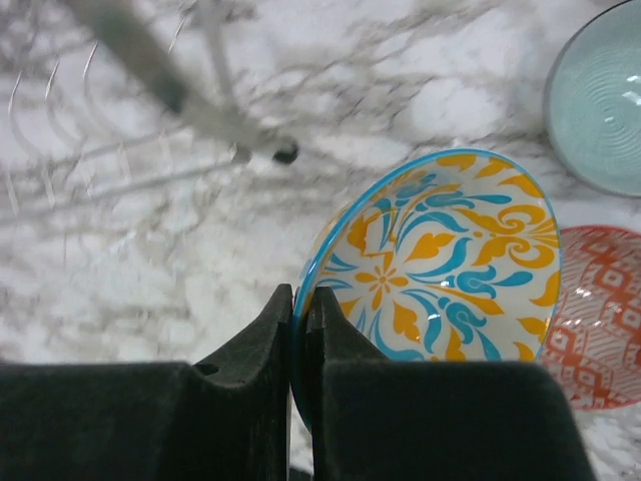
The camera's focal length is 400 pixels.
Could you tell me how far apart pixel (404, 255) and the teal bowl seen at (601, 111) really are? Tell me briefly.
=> Roughly 187 mm in a straight line.
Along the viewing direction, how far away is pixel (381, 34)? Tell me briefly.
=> Roughly 302 mm from the viewpoint.
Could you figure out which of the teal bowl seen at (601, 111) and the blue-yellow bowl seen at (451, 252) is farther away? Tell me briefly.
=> The teal bowl is the farther one.
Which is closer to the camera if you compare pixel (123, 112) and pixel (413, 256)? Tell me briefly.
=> Pixel (413, 256), by the look of it.
